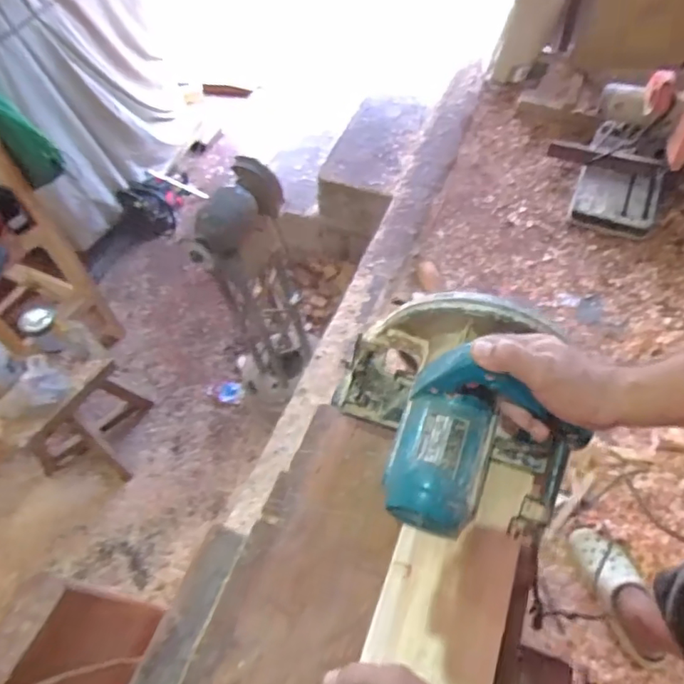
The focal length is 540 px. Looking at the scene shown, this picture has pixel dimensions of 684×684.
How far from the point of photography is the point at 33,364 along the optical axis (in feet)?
5.038

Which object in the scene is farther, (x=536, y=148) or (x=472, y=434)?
(x=536, y=148)

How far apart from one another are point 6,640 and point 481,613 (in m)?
0.493

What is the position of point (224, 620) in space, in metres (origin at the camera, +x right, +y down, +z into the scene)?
(-0.120, 0.285, 0.550)

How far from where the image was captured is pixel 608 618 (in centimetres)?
114.1

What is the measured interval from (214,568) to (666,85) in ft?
5.385

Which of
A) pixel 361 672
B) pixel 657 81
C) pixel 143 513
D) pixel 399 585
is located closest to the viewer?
pixel 361 672

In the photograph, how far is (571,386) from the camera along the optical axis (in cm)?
42.4

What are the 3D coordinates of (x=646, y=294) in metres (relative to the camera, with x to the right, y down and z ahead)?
(0.918, -0.143, 1.623)

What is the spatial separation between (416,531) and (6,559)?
170.8 cm

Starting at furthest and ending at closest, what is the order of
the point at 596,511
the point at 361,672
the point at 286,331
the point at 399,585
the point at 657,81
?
the point at 286,331 > the point at 657,81 > the point at 596,511 > the point at 399,585 > the point at 361,672

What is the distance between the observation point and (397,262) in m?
1.638

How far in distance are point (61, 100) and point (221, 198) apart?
972 mm

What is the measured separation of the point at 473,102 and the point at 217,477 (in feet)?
5.435

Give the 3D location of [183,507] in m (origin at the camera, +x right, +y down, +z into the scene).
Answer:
(-0.551, 0.576, 1.870)

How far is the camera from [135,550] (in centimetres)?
177.9

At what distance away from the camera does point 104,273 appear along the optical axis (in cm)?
226.2

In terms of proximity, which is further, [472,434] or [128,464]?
[128,464]

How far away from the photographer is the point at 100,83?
1.989m

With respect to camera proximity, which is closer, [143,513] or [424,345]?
[424,345]

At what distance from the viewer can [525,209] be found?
71.68 inches

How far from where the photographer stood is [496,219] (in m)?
1.800

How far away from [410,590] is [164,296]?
82.24 inches
